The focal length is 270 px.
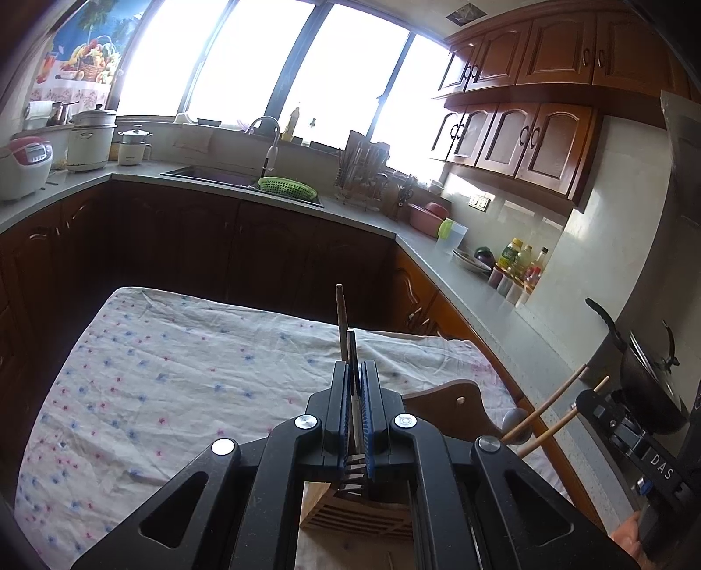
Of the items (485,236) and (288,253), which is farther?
(485,236)

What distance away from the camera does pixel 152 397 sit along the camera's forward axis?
23.5 cm

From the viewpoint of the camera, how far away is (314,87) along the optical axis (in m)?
1.339

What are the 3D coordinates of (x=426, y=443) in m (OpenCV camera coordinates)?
(0.021, 0.042, 0.069)

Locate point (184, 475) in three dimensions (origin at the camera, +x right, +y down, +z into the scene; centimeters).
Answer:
(-4.6, 4.7, 5.0)

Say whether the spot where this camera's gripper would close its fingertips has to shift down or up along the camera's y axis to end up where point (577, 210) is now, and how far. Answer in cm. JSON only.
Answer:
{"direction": "up", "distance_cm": 34.3}

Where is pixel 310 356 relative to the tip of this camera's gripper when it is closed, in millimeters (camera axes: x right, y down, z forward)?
(-68, 51, 273)

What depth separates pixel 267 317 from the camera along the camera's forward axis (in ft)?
1.452

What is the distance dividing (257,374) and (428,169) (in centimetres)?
189.9

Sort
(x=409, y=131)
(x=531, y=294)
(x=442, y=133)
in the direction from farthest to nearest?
(x=409, y=131)
(x=442, y=133)
(x=531, y=294)

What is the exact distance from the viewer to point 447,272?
3.109 ft

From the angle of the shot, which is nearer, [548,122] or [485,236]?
[548,122]

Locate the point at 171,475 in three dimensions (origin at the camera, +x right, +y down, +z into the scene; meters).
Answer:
(-0.178, 0.169, 0.174)

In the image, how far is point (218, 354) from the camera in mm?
337

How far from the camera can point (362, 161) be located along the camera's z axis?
1.328 m

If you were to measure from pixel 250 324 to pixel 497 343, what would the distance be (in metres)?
0.539

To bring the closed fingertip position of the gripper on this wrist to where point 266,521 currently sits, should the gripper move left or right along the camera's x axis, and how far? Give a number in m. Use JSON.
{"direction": "left", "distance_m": 0.019}

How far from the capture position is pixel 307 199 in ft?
3.870

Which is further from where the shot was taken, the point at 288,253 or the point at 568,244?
the point at 288,253

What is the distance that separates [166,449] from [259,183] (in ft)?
3.964

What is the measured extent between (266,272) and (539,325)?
1.137 m

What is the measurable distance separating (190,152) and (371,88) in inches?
48.67

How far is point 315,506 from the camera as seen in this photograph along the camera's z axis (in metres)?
0.148

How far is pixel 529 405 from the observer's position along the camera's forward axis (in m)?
0.457

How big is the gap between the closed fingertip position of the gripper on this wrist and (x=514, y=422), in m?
0.169

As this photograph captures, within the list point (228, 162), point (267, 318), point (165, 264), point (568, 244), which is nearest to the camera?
point (267, 318)

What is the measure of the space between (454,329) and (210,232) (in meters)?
1.030
